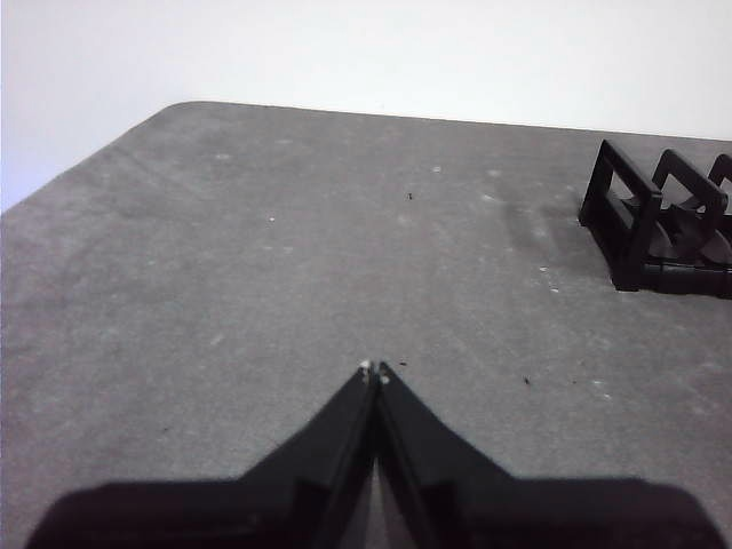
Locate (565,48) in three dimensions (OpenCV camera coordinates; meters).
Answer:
(0.247, -0.293, 0.675)

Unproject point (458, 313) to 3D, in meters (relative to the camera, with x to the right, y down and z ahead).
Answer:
(0.055, 0.026, 0.344)

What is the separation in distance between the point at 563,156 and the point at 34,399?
566 mm

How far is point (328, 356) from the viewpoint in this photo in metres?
0.302

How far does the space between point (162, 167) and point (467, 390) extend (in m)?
0.385

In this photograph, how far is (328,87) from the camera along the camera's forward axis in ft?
2.307

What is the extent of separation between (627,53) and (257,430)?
67.8cm

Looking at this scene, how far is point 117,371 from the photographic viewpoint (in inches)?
11.12

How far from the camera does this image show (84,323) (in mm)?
314

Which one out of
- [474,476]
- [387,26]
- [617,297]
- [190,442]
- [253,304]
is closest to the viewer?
[474,476]

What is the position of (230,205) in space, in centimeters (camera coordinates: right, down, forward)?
(-12.6, -6.1, 45.5)

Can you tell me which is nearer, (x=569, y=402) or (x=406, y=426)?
(x=406, y=426)

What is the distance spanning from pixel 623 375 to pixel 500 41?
51.4 centimetres

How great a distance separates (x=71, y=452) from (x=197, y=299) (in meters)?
0.123

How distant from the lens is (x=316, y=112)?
0.707m

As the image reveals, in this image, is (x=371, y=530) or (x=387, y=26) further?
(x=387, y=26)

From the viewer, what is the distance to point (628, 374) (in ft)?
0.999

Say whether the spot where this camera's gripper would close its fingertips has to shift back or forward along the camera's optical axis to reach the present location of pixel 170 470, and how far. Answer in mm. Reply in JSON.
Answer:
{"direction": "forward", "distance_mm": 101}

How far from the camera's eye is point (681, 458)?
0.256 metres

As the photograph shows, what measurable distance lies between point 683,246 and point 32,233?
0.485 meters

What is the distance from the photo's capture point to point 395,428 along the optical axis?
0.095 m

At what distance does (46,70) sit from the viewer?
27.41 inches

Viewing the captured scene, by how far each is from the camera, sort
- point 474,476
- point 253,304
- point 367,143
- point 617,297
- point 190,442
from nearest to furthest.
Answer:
point 474,476 < point 190,442 < point 253,304 < point 617,297 < point 367,143

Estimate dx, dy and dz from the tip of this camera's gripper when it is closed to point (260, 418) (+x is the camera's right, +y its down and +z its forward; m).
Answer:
(-0.057, 0.045, 0.129)

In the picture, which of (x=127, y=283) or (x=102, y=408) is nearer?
(x=102, y=408)

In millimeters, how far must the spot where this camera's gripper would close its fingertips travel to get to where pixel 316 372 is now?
163

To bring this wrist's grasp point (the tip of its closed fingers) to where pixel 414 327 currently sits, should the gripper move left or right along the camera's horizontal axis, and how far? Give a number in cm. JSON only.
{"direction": "right", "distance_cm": 2.5}
